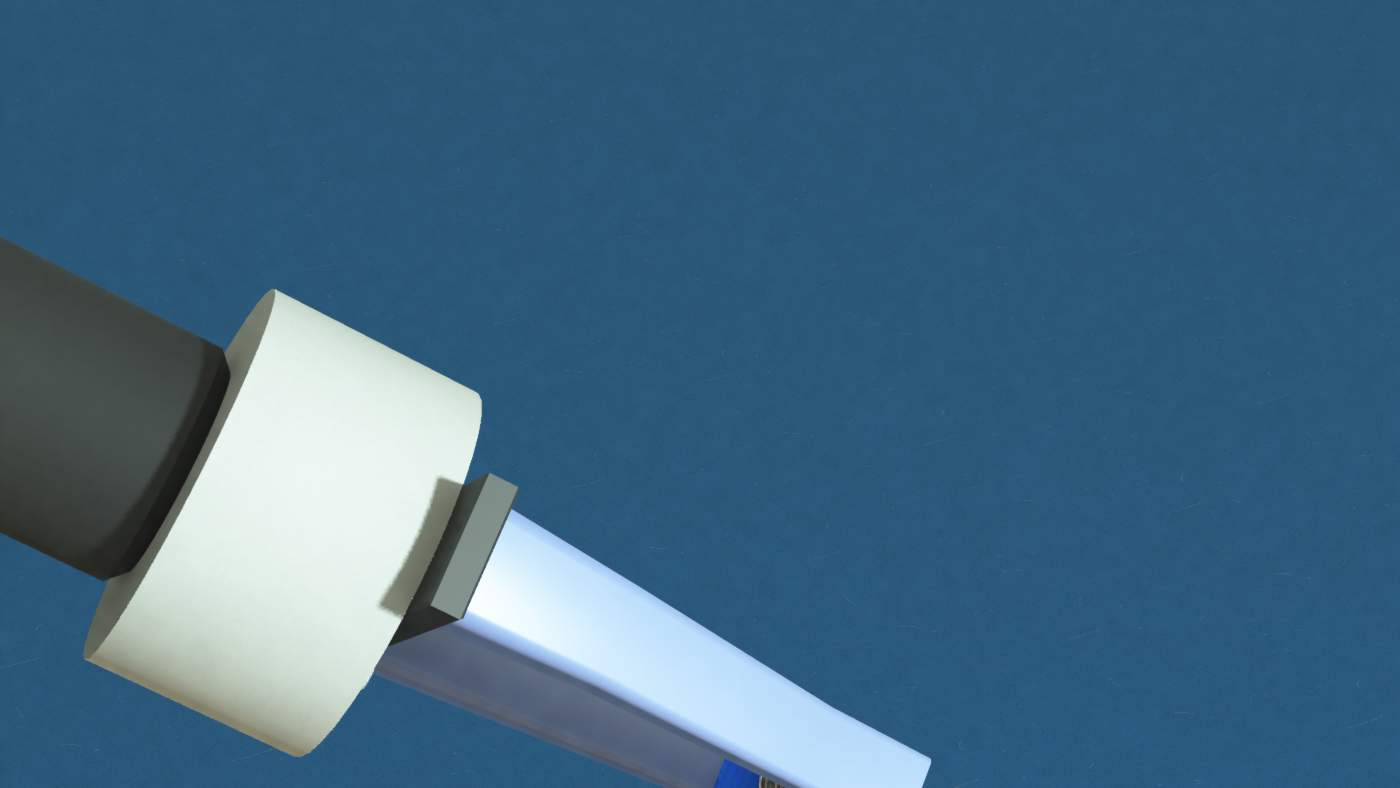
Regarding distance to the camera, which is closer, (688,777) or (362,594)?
(362,594)

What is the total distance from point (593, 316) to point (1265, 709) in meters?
0.94

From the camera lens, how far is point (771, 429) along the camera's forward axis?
2.67m

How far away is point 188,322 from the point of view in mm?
2867

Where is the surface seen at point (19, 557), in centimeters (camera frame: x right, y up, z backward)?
(-62.6, -15.0, -244.1)

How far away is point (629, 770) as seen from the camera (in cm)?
47.5

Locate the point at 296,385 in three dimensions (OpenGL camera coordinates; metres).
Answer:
(-0.062, 0.001, -0.410)

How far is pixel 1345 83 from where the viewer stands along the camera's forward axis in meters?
3.53

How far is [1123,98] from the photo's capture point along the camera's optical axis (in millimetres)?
3476

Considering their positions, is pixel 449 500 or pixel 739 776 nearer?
pixel 449 500

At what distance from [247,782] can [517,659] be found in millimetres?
1781

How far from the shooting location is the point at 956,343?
9.344 feet

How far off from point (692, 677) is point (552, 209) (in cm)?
273.5

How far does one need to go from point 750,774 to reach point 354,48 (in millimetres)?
3204

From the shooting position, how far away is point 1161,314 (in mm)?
2917

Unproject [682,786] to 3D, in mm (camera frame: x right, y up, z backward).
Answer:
(-3, -70, -474)

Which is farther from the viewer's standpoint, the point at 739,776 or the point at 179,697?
the point at 739,776

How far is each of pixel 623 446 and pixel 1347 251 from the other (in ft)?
3.13

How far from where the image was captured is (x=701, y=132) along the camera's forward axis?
11.007 ft

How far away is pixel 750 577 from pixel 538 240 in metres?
0.76

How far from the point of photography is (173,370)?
0.42 meters
